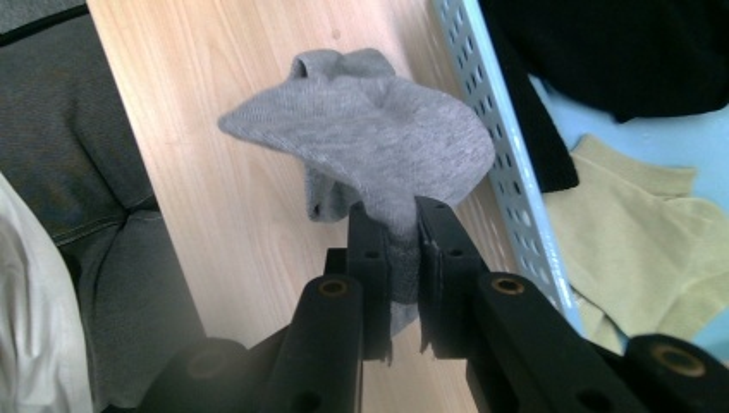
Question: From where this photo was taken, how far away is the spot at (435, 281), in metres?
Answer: 0.082 metres

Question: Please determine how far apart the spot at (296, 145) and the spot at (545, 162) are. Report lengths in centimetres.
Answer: 16.2 centimetres

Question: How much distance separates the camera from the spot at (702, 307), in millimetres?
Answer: 222 millimetres

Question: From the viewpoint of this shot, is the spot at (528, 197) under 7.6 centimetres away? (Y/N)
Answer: N

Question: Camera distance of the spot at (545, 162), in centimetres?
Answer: 21.7 centimetres

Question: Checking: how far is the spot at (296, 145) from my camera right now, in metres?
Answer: 0.117 metres

